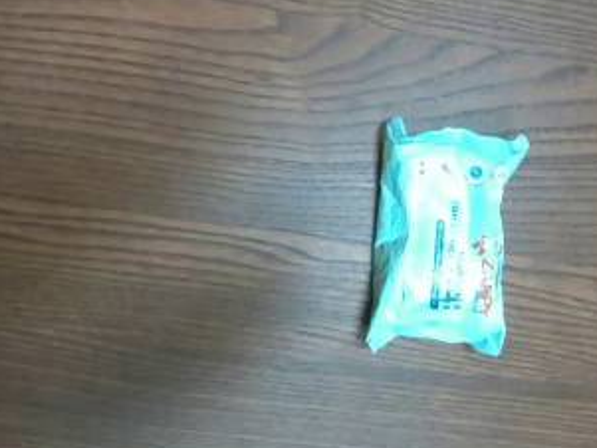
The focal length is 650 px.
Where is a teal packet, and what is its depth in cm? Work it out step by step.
Pixel: (451, 165)
Edges: (432, 337), (458, 128)
Size in pixels = sqrt((458 - 432)^2 + (337 - 128)^2) = 211 px
Real size: about 11.6 cm
Distance from the camera = focal length * real size / size in pixels = 650 * 11.6 / 211 = 35.7 cm
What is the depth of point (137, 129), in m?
0.356
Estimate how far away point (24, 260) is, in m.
0.355
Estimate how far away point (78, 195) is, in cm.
35.5
